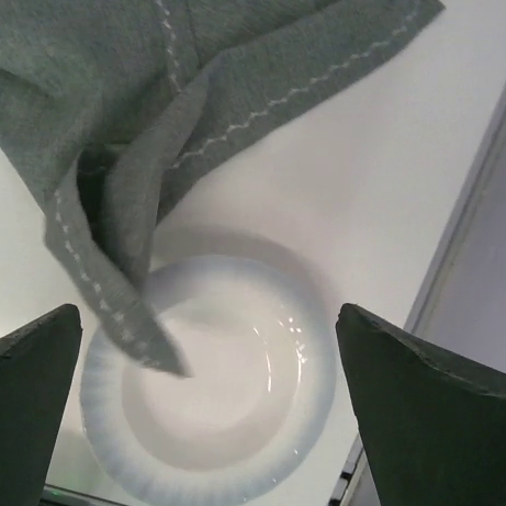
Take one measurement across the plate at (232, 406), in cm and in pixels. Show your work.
Physical size ≈ 20.8 cm
Edges: (119, 481), (301, 288)
Size in pixels = √((301 − 119)² + (481 − 288)²) = 265 px
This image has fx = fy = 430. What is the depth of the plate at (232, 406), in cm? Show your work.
Distance from the camera = focal length × physical size ÷ size in pixels = 430 × 20.8 ÷ 265 = 33.8 cm
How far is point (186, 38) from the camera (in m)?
0.346
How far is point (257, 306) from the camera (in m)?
0.359
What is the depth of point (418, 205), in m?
0.411
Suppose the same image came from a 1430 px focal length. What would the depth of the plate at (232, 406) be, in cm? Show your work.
Distance from the camera = focal length × physical size ÷ size in pixels = 1430 × 20.8 ÷ 265 = 112.2 cm
